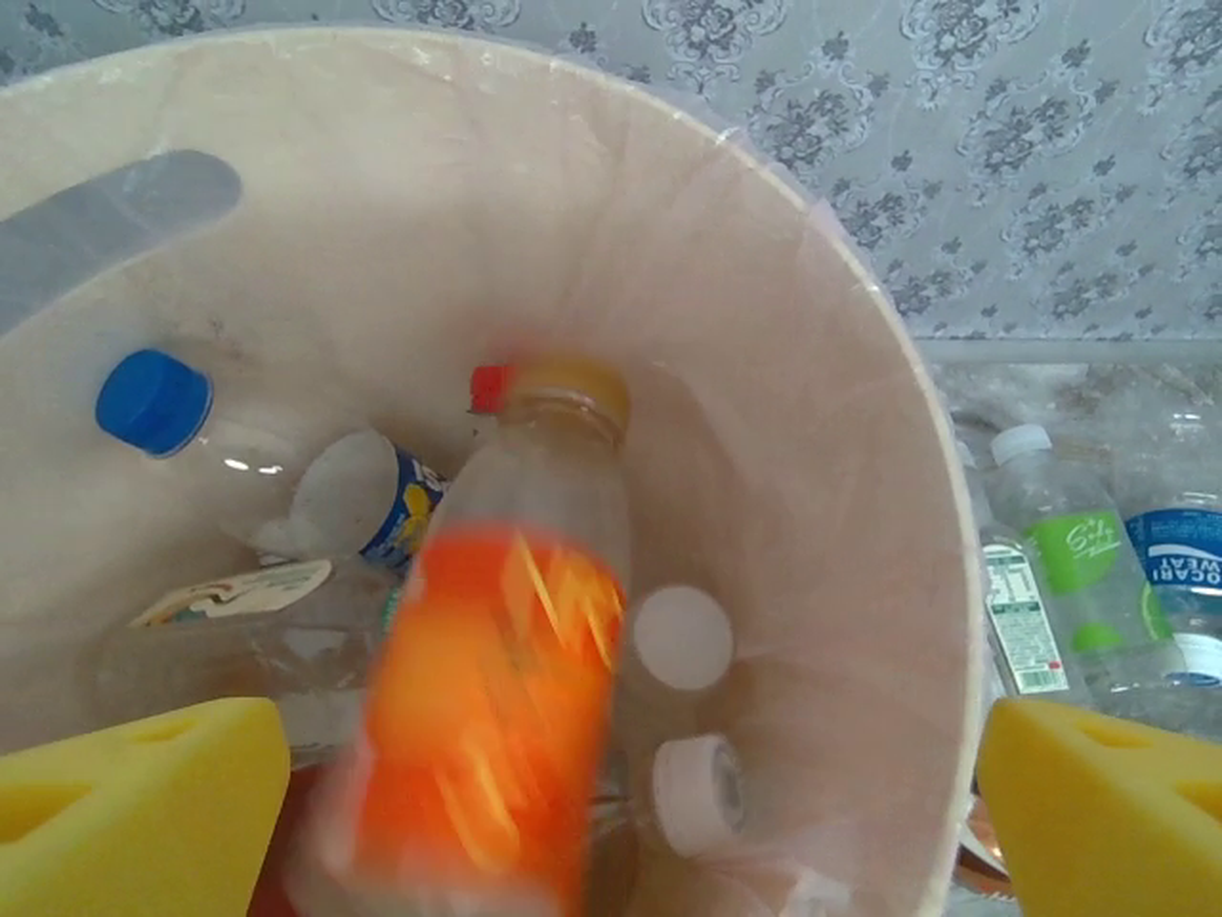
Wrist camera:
1. How far are the bottle located at (x=291, y=472) and the bin located at (x=371, y=211) from each other?
A. 27 millimetres
B. 60 millimetres
C. 285 millimetres
D. 130 millimetres
D. 130 millimetres
2. How broad is the blue cap?
A. 32 millimetres
B. 10 millimetres
C. 57 millimetres
D. 18 millimetres
A. 32 millimetres
3. Estimate the distance from the camera to the blue cap.
A. 226 millimetres
B. 378 millimetres
A. 226 millimetres
